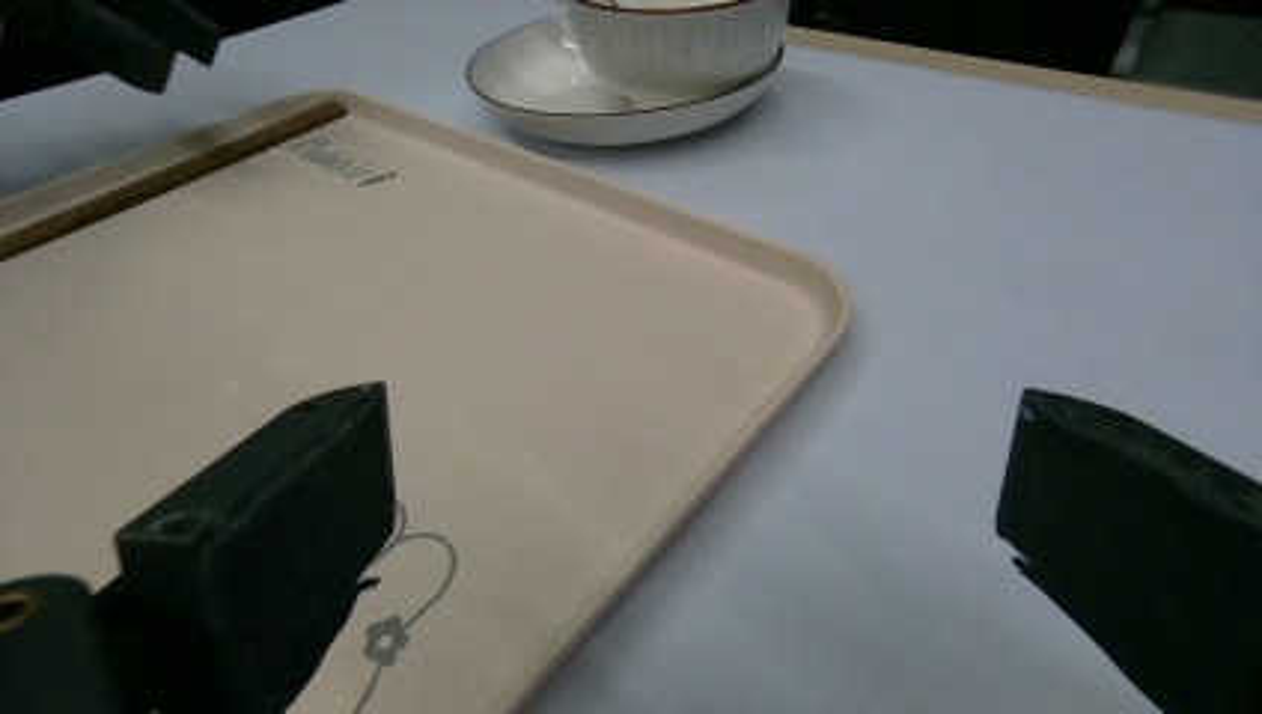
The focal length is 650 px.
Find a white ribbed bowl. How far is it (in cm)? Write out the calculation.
Position in the image: (668, 49)
Opposite edges: (581, 47), (778, 47)
Size in the image = 778 − 581 = 197 px
True size ≈ 10.1 cm
Distance from the camera = focal length × true size ÷ size in the image = 650 × 10.1 ÷ 197 = 33.3 cm
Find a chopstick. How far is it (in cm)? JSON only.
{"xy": [194, 168], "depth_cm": 35.6}
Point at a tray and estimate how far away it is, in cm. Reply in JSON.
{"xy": [590, 334], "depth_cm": 23.8}
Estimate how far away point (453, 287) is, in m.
0.26
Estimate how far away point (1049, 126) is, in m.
0.33
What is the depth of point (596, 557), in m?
0.17
